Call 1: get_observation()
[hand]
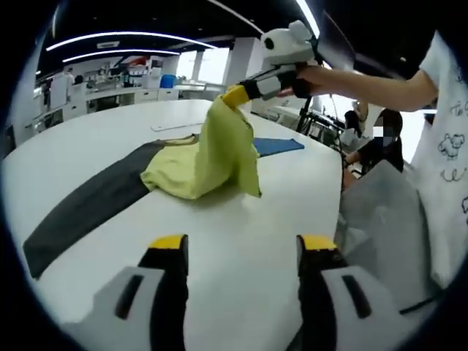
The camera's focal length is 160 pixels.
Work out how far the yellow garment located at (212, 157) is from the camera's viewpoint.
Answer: 9.0 in
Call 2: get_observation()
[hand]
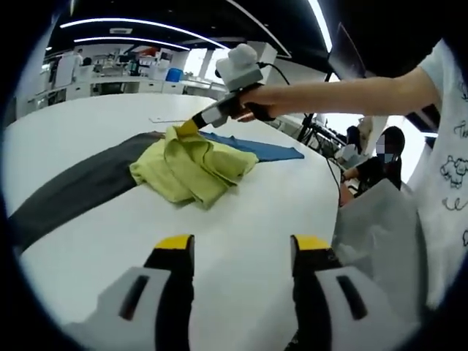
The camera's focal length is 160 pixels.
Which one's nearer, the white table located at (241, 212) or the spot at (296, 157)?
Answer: the white table located at (241, 212)
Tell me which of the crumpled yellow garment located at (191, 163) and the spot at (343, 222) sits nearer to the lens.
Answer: the crumpled yellow garment located at (191, 163)
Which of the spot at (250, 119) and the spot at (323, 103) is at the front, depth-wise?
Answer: the spot at (323, 103)
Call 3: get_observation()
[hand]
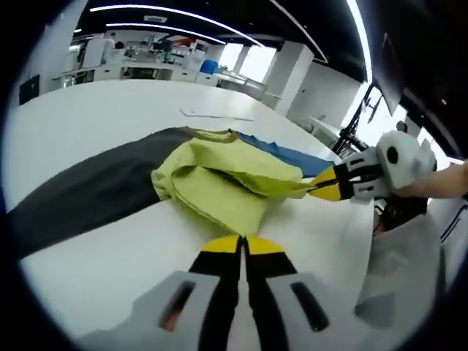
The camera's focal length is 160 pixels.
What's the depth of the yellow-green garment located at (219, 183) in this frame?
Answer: 8.5 in
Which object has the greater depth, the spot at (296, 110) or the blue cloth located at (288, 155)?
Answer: the spot at (296, 110)
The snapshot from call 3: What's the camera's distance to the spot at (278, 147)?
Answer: 18.0 in
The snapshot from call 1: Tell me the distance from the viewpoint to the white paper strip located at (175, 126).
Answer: 21.0 in
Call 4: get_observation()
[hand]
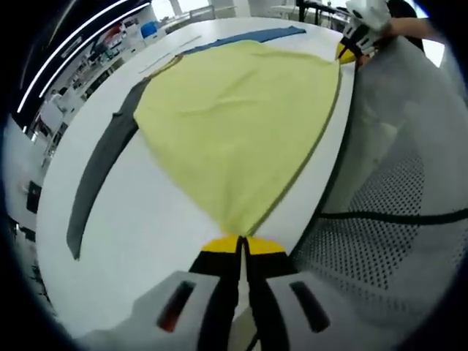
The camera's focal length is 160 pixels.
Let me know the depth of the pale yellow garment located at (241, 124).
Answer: 7.1 in
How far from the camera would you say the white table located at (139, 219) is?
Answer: 5.9 in
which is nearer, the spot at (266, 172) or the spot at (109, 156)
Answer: the spot at (266, 172)
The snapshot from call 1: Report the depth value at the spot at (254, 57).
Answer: 144.5 in
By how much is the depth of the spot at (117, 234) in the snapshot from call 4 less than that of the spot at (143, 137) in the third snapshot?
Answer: 4.5 in
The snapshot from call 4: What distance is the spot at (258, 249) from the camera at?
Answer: 3.6 in
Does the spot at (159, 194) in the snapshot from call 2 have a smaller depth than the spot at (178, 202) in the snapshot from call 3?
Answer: no
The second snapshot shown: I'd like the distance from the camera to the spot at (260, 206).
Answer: 10.8 in
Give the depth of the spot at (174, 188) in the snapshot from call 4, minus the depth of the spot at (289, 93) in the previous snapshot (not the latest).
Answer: -153.3 in
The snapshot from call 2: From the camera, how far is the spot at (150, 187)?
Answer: 8.6 in
